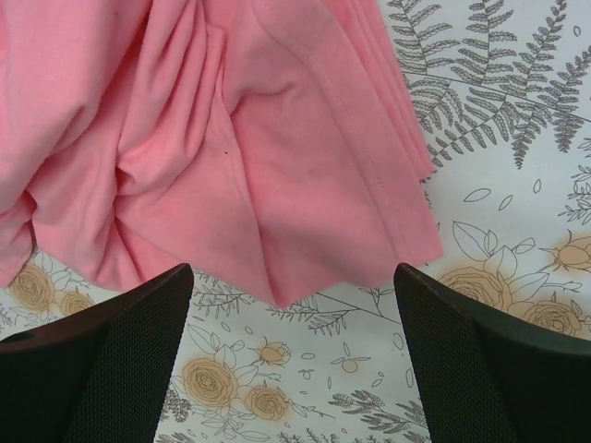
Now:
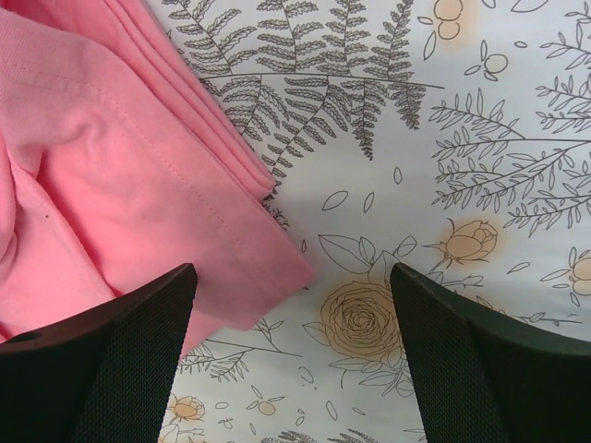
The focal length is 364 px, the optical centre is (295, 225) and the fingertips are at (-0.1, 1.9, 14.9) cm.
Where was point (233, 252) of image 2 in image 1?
[383, 218]
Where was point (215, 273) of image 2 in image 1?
[361, 233]
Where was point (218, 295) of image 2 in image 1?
[354, 253]
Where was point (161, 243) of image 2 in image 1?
[317, 197]
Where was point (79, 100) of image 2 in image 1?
[297, 63]
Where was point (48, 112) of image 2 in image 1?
[273, 66]
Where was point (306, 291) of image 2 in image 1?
[425, 266]
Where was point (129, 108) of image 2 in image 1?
[337, 80]
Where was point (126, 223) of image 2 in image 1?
[291, 174]
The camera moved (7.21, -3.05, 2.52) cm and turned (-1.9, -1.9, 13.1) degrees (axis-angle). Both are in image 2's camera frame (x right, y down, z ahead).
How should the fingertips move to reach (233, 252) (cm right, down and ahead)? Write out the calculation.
Match in image 1: (383, 218)
Lens distortion: small
Without the rotation = (383, 218) rotated by (1.9, 1.9, -13.1) degrees = (391, 185)
Shift in x = 391 - 233 = 158 px
Pixels from centre = 391 - 295 = 96 px
Depth = (focal length * move right - pixels from centre * move ahead) / shift = (364 * 7.21 - 96 * 2.52) / 158 = (2624.44 - 241.92) / 158 = 2382.52 / 158 = 15.1 cm
Right of the camera = (x - centre x) * depth / focal length = (233 - 295) * 15.1 / 364 = -2.6 cm
Down from the camera = (y - centre y) * depth / focal length = (252 - 225) * 15.1 / 364 = 1.1 cm
From the fingertips = (right, down, depth) - fingertips = (-2.6, 1.1, 15.1) - (-0.1, 1.9, 14.9) = (-2.5, -0.8, 0.2) cm
Is that point where the fingertips would close? maybe
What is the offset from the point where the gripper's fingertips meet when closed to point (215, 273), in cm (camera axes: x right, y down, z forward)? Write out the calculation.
Match in image 1: (361, 233)
Lens distortion: small
Without the rotation = (361, 233) rotated by (1.9, 1.9, -13.1) degrees = (372, 204)
Shift in x = 372 - 215 = 157 px
Pixels from centre = 372 - 295 = 77 px
Depth = (focal length * move right - pixels from centre * move ahead) / shift = (364 * 7.21 - 77 * 2.52) / 157 = (2624.44 - 194.04) / 157 = 2430.4 / 157 = 15.5 cm
Right of the camera = (x - centre x) * depth / focal length = (215 - 295) * 15.5 / 364 = -3.4 cm
Down from the camera = (y - centre y) * depth / focal length = (273 - 225) * 15.5 / 364 = 2.0 cm
From the fingertips = (right, down, depth) - fingertips = (-3.4, 2.0, 15.5) - (-0.1, 1.9, 14.9) = (-3.3, 0.1, 0.6) cm
Is that point where the fingertips would close? maybe
